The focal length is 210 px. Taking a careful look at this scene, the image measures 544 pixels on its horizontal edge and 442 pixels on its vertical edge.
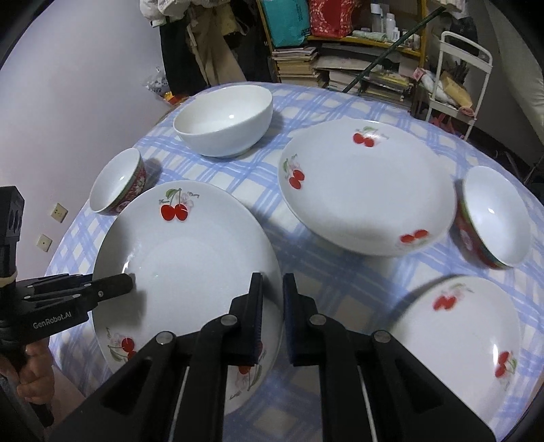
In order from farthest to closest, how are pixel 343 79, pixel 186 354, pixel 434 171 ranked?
1. pixel 343 79
2. pixel 434 171
3. pixel 186 354

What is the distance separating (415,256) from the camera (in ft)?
0.514

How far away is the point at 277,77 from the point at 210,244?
1.034m

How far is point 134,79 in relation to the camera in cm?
73.6

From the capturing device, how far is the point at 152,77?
2.571ft

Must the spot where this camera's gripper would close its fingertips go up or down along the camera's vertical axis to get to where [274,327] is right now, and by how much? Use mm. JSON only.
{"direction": "down", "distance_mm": 19}

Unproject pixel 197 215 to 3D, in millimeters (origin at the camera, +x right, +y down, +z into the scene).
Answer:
(-59, -8, 160)

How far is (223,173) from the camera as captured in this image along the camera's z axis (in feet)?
0.823

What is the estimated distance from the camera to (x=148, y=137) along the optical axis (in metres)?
0.383

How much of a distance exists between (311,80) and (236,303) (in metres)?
1.027

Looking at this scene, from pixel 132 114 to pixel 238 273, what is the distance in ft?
3.999

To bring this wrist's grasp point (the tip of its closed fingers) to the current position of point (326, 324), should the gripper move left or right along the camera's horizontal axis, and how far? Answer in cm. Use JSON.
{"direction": "right", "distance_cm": 2.0}

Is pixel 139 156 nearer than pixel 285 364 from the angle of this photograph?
No

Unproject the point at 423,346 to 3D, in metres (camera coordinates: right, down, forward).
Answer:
(0.130, 0.103, 0.121)

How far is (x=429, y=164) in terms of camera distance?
18.1 centimetres

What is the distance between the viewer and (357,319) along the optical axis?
0.148 m

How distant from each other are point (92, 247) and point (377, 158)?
44.0 cm

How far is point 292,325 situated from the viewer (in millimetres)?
77

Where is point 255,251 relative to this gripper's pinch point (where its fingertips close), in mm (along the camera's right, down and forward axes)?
(-11, -20, 2)

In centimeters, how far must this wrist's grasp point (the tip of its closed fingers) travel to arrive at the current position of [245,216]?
4.6

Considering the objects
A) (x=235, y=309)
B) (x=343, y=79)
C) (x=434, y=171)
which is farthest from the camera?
(x=343, y=79)

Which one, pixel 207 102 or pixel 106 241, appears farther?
pixel 207 102

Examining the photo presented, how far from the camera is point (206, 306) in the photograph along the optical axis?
0.474 feet

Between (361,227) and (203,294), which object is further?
(361,227)

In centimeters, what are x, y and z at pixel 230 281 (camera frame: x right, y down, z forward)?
(-3.0, 4.1, 14.6)

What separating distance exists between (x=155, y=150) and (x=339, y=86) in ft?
2.805

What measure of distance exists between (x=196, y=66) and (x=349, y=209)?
3.447ft
